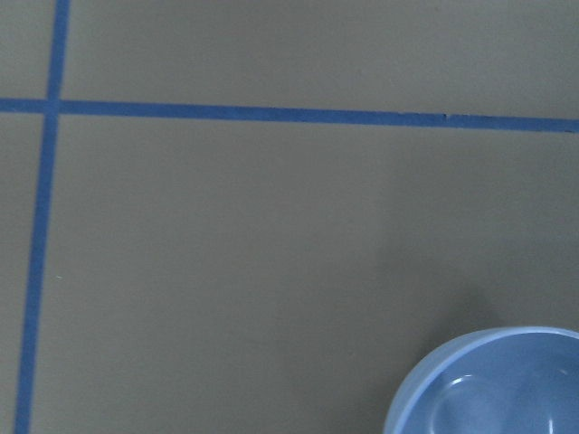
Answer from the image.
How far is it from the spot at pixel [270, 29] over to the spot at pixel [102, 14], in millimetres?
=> ~121 millimetres
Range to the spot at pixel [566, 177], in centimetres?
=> ~30.2 centimetres
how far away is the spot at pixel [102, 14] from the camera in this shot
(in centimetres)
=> ~30.1 centimetres
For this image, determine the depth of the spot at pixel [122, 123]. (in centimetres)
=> ~29.6 centimetres
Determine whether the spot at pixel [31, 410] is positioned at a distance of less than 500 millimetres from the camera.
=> yes
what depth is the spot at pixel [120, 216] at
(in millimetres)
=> ~292 millimetres
